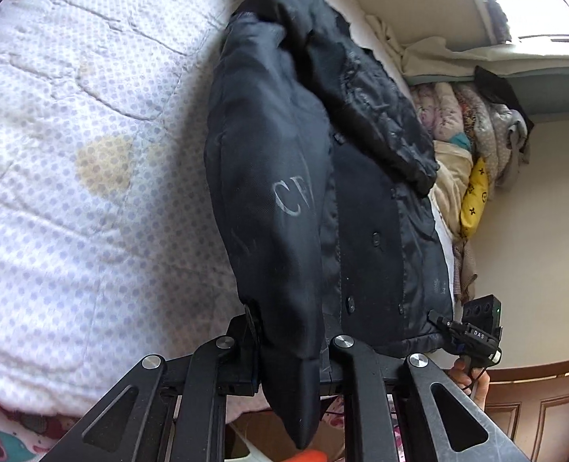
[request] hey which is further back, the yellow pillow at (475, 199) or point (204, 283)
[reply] The yellow pillow at (475, 199).
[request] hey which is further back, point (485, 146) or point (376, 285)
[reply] Point (485, 146).
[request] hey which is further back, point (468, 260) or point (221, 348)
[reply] Point (468, 260).
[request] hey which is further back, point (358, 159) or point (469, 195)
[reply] Point (469, 195).
